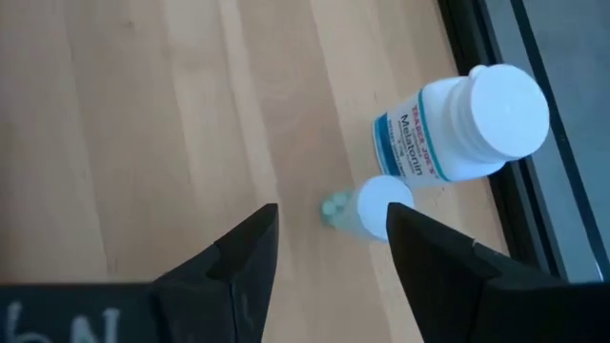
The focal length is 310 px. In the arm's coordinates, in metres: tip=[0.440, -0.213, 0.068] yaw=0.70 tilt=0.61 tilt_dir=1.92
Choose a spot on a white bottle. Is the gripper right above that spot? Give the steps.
White bottle: pixel (457, 129)
Going straight down, the gripper lands at: (293, 228)
Error right in the image: about 0.053 m
Error up in the image: about 0.039 m
Image right, in the arm's axes = (cos(yaw), sin(yaw)) = (cos(0.70), sin(0.70)) = (0.765, 0.644)
Image up, in the arm's axes = (-sin(yaw), cos(yaw)) = (-0.644, 0.765)
Move = error right * image right + error up * image up = 0.053 * (0.765, 0.644) + 0.039 * (-0.644, 0.765) = (0.015, 0.064) m
Target = tip + move = (0.440, -0.213) + (0.015, 0.064) = (0.455, -0.149) m
Distance to move = sqrt(0.015^2 + 0.064^2) = 0.066 m
Lined up (within 0.02 m)? 0.066 >= 0.02, so no
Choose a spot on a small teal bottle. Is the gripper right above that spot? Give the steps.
Small teal bottle: pixel (367, 210)
Going straight down, the gripper lands at: (293, 228)
Error right in the image: about 0.018 m
Error up in the image: about 0.006 m
Image right, in the arm's axes = (cos(yaw), sin(yaw)) = (cos(0.70), sin(0.70)) = (0.765, 0.644)
Image up, in the arm's axes = (-sin(yaw), cos(yaw)) = (-0.644, 0.765)
Move = error right * image right + error up * image up = 0.018 * (0.765, 0.644) + 0.006 * (-0.644, 0.765) = (0.010, 0.016) m
Target = tip + move = (0.440, -0.213) + (0.010, 0.016) = (0.450, -0.197) m
Distance to move = sqrt(0.010^2 + 0.016^2) = 0.019 m
Lined up (within 0.02 m)? 0.019 < 0.02, so yes
